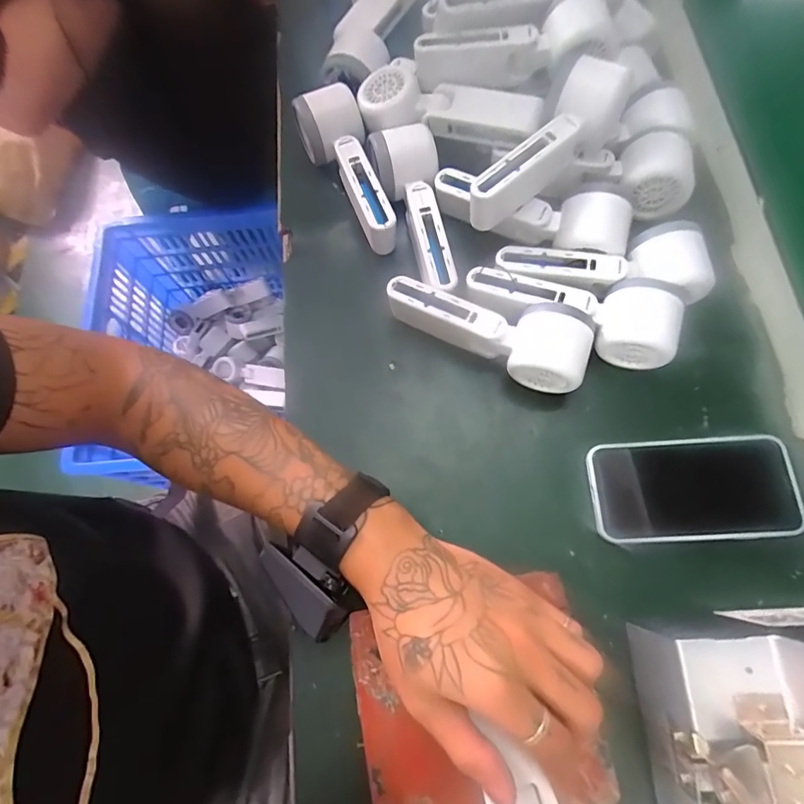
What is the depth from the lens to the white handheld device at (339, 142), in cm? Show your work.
Opposite edges: (318, 89), (377, 254)
Physical size across the view ~ 15.7 cm
Size in pixels = sqrt((377 - 318)**2 + (254 - 89)**2) = 175 px
Focal length ~ 470 px
Depth = focal length * physical size / size in pixels = 470 * 15.7 / 175 = 42.2 cm
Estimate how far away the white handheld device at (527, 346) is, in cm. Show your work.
Opposite edges: (389, 305), (593, 343)
Physical size across the view ~ 16.6 cm
Size in pixels = sqrt((593 - 389)**2 + (343 - 305)**2) = 208 px
Depth = focal length * physical size / size in pixels = 470 * 16.6 / 208 = 37.5 cm
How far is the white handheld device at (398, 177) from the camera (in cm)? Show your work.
Opposite edges: (404, 125), (434, 287)
Physical size across the view ~ 14.4 cm
Size in pixels = sqrt((434 - 404)**2 + (287 - 125)**2) = 165 px
Depth = focal length * physical size / size in pixels = 470 * 14.4 / 165 = 41.0 cm
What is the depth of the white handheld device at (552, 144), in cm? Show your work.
Opposite edges: (622, 65), (483, 230)
Physical size across the view ~ 17.3 cm
Size in pixels = sqrt((622 - 483)**2 + (230 - 65)**2) = 216 px
Depth = focal length * physical size / size in pixels = 470 * 17.3 / 216 = 37.6 cm
